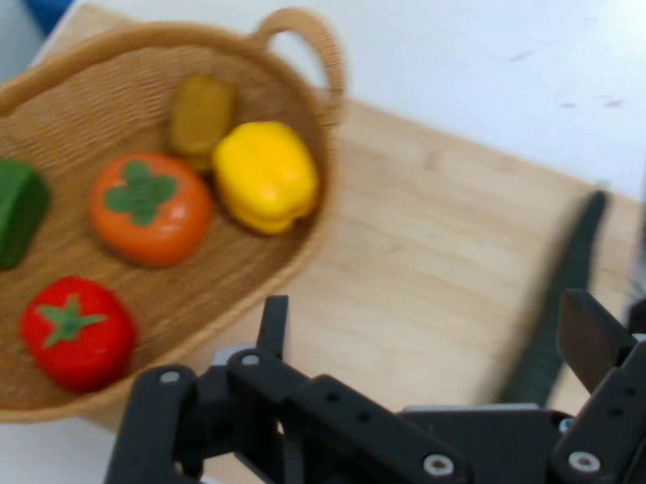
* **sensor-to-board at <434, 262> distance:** 51.9 cm.
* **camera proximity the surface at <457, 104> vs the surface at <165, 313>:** The surface at <165, 313>.
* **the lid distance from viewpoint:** No lid in this image.
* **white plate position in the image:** Not in the image.
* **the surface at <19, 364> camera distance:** 45.2 cm.
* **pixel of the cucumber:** <571, 264>
